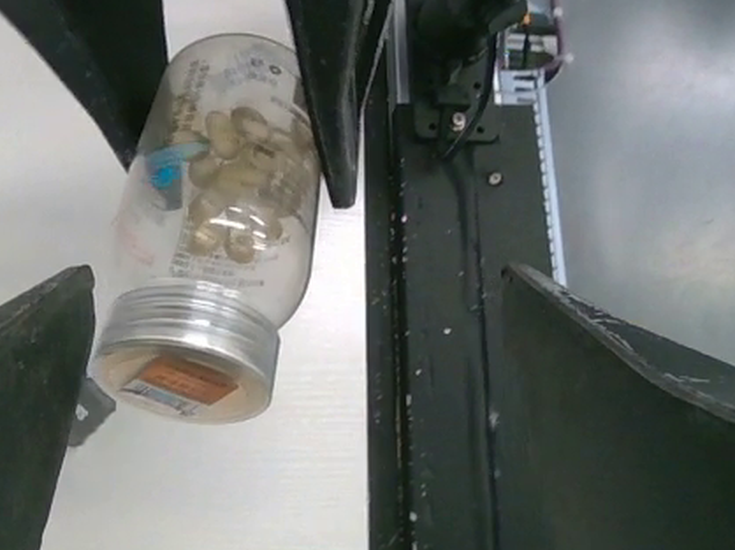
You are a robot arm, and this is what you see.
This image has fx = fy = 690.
**Is the bottle at (215, 220) small enough across to fit a 2.9 cm opening? Return a boolean.**
false

**How long does the bottle at (215, 220) measure from end to end? Tell me briefly.**
Somewhere around 10.2 cm.

**Can you tell how far the bottle at (215, 220) is from the camera? Tell me briefly.**
Close to 15.4 cm.

